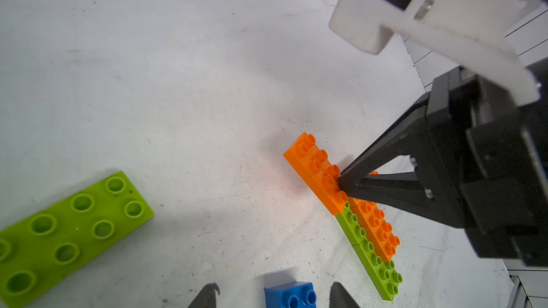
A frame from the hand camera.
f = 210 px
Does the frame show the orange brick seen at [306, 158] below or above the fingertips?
Above

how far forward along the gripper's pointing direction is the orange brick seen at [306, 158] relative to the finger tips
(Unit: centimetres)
9.2 centimetres

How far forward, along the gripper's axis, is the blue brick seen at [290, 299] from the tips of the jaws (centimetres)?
2.4 centimetres

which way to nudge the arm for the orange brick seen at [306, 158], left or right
Right

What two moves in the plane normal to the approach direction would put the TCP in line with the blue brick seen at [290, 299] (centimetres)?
Right 1.9 centimetres, down 4.3 centimetres

